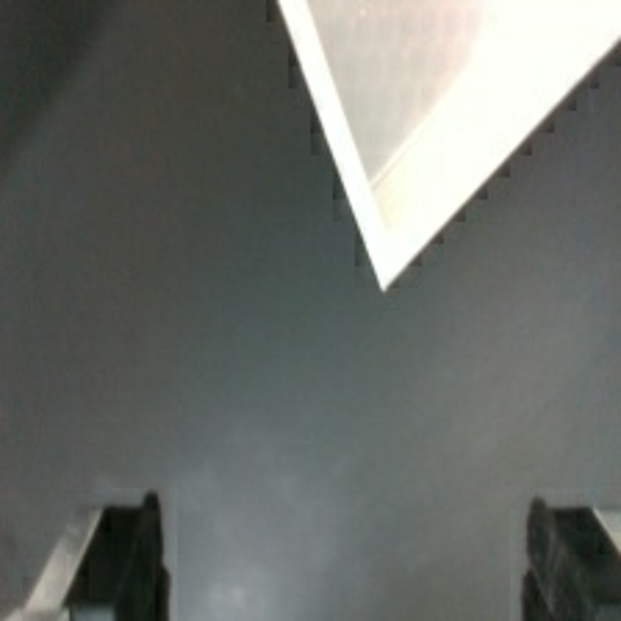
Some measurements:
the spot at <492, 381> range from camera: 15.3 centimeters.
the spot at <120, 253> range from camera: 14.5 centimeters.
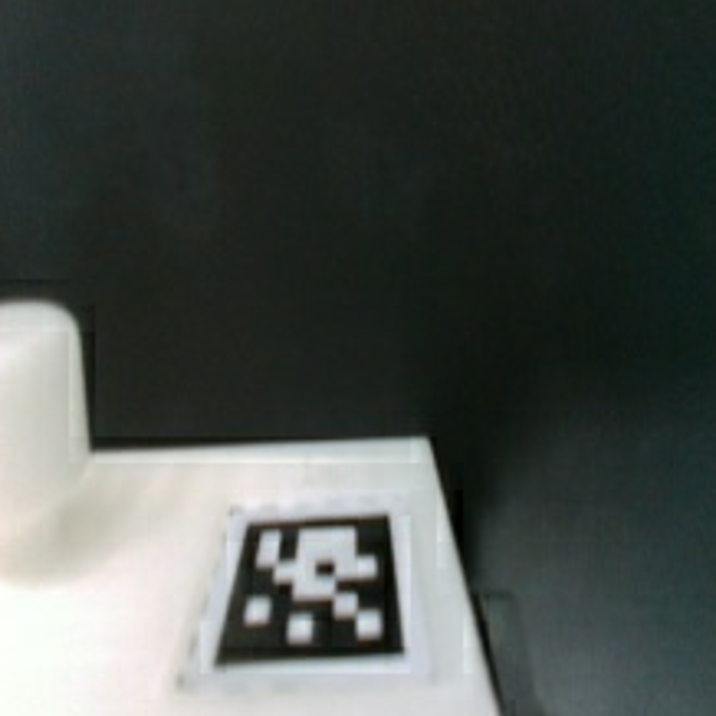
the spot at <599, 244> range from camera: 8.8 centimeters.
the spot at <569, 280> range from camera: 8.9 centimeters.
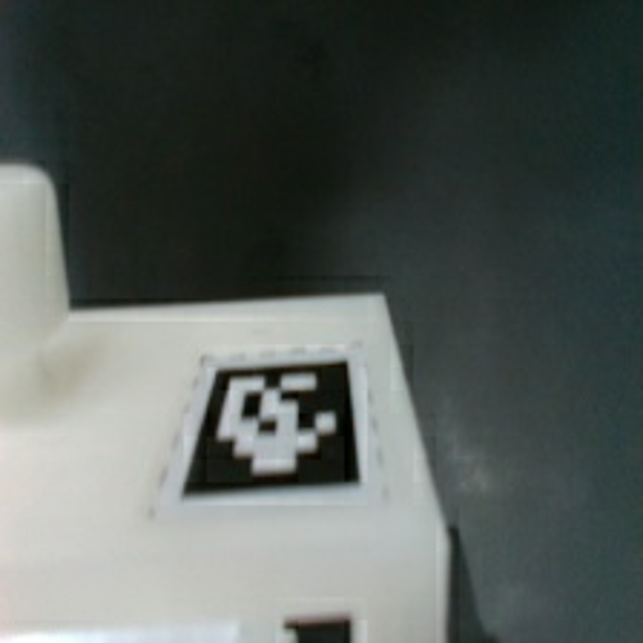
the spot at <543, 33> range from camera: 11.8 centimeters.
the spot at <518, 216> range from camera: 12.7 centimeters.
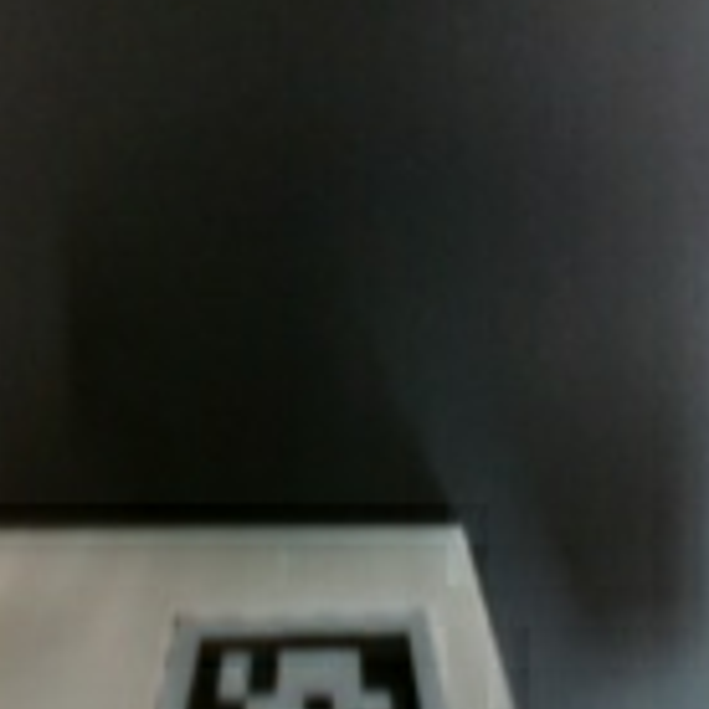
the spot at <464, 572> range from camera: 8.5 centimeters.
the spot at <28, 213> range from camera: 8.8 centimeters.
